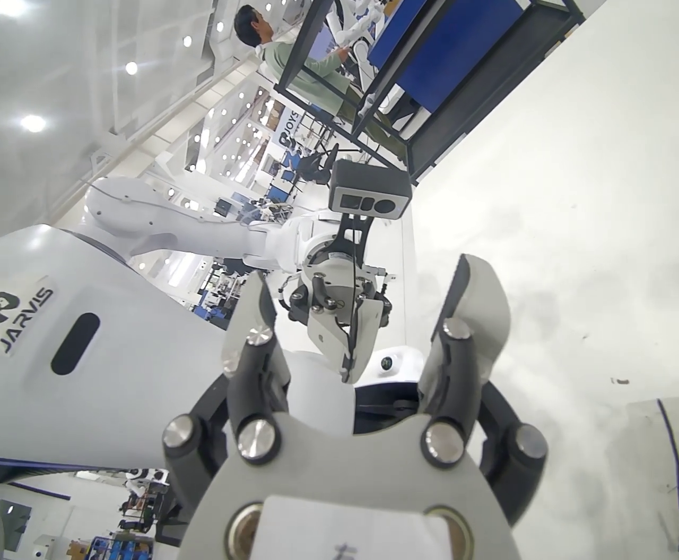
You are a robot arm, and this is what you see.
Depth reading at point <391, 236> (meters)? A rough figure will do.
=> about 2.0 m
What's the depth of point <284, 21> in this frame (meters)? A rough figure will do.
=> about 5.0 m
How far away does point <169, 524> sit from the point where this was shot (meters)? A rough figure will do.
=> about 1.2 m
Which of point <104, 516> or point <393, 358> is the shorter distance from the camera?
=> point <393, 358>
